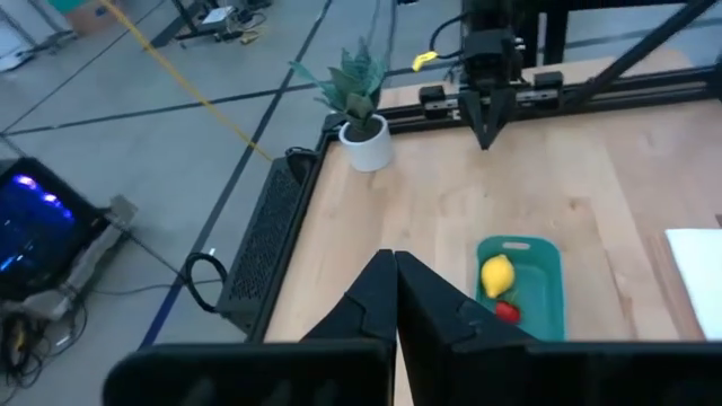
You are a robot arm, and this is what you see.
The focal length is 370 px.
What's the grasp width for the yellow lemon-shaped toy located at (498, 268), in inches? 1.8 in, roughly.
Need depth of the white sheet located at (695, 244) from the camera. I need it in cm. Roughly 46.7 cm from the viewpoint.
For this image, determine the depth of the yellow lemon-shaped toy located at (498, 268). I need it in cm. That's 48.4 cm.
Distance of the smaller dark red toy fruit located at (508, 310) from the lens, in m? Depth: 0.454 m.
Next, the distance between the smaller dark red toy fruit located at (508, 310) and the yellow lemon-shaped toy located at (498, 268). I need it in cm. Looks like 5.6 cm.
